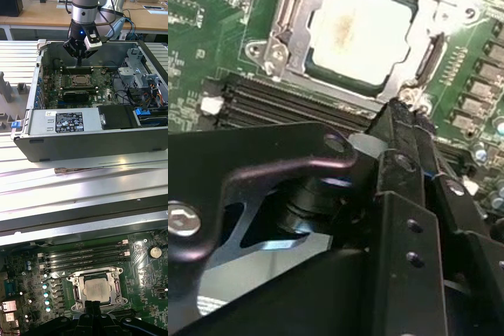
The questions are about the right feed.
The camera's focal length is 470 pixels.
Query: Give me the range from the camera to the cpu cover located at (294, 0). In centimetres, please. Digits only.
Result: 21.7
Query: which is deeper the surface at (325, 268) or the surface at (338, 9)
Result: surface at (338, 9)
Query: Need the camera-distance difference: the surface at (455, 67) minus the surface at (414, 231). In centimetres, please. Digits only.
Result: 14.4
